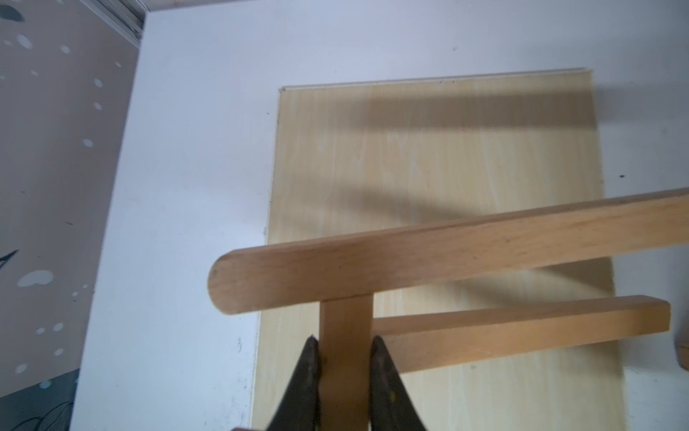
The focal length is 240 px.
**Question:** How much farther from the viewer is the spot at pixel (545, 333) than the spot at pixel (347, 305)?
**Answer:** Approx. 4.7 cm

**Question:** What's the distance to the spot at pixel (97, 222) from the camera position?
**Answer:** Approx. 33.1 cm

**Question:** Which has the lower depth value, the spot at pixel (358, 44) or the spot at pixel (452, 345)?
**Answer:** The spot at pixel (452, 345)

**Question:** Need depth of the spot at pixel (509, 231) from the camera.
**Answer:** Approx. 8.4 cm

